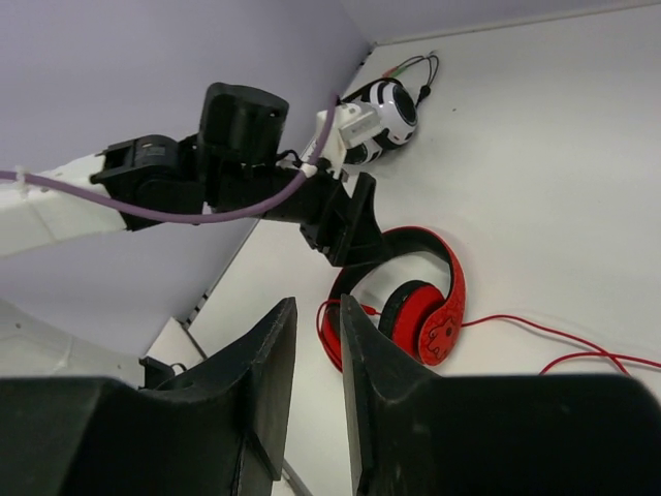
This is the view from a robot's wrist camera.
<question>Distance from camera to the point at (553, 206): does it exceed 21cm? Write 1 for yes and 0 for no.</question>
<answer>1</answer>
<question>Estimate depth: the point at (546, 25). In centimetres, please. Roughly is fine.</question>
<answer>about 57cm</answer>
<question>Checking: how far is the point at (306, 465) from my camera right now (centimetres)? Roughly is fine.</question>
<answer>about 47cm</answer>
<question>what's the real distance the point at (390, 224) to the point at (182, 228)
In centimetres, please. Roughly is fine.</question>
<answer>about 44cm</answer>
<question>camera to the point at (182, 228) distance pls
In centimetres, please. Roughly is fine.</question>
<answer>about 80cm</answer>
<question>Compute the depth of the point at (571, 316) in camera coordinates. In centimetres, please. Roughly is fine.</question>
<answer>about 37cm</answer>
